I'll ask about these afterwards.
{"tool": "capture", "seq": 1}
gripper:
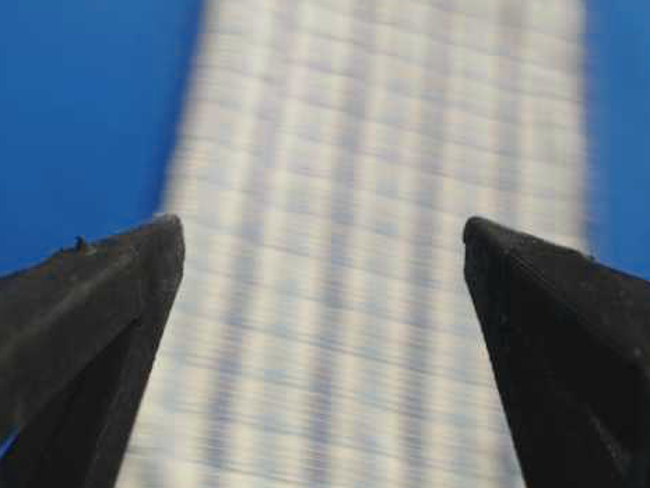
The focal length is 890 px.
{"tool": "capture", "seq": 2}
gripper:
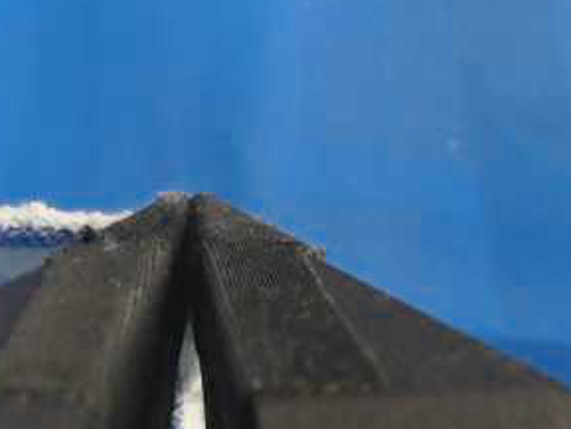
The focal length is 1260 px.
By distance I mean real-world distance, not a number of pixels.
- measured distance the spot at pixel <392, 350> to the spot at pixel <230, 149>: 0.241 m
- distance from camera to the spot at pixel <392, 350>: 0.105 m
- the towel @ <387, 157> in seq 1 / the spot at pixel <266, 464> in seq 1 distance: 0.103 m
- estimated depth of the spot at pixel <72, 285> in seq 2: 0.120 m
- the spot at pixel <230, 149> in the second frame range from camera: 0.343 m
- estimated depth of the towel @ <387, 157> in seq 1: 0.283 m
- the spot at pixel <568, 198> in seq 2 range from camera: 0.376 m
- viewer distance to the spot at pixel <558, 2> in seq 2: 0.417 m
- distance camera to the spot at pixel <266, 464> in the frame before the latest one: 0.240 m
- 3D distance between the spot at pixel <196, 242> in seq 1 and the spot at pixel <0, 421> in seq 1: 0.170 m
